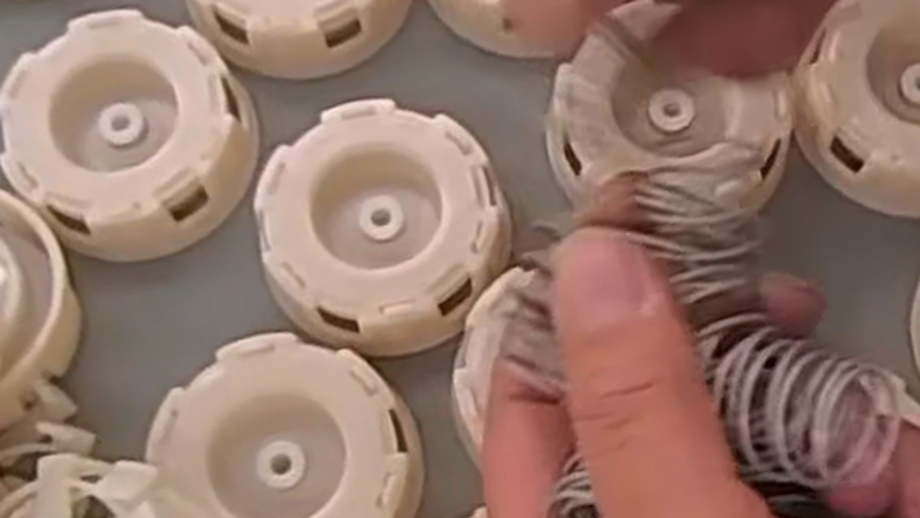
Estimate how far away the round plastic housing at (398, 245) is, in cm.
32.3
